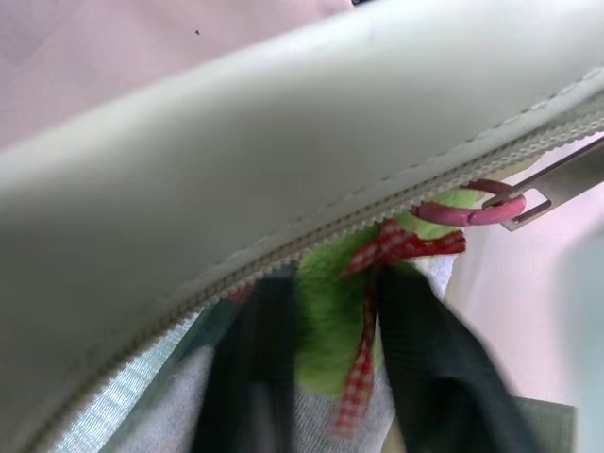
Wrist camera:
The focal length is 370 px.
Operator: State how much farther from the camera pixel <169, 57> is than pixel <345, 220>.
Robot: 11.6 cm
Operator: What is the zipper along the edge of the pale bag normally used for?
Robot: Opening and closing the bag
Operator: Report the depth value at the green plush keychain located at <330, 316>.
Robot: 8.1 cm
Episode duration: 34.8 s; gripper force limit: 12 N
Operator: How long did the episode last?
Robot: The episode lasted 34.8 s.
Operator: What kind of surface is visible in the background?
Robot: The background is a plain, pale pink surface.
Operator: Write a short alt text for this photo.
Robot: A gripper reaches toward a fuzzy green item with a red checked ribbon inside an open, pale zippered pouch.
